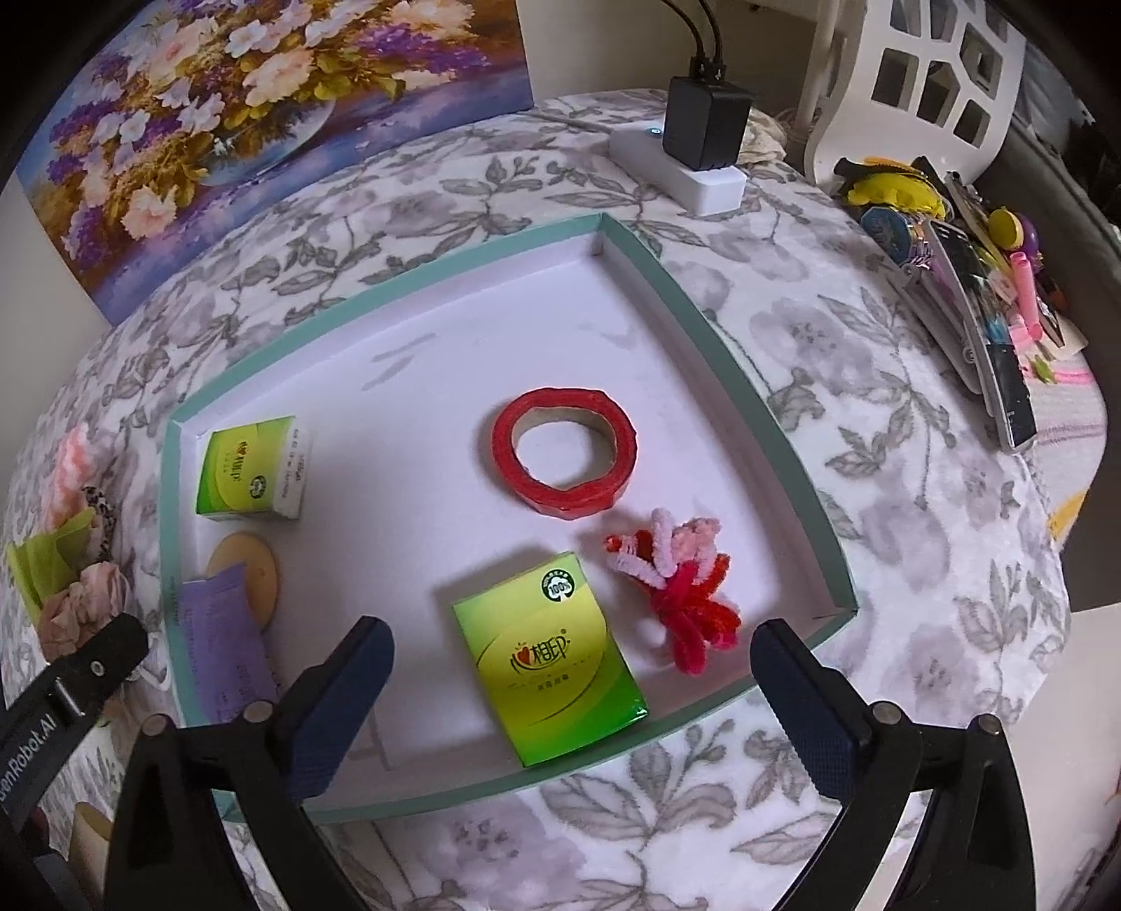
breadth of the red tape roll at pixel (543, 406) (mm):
56
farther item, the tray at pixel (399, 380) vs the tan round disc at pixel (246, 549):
tray
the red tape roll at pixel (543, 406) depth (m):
0.170
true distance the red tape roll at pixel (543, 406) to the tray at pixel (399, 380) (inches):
3.2
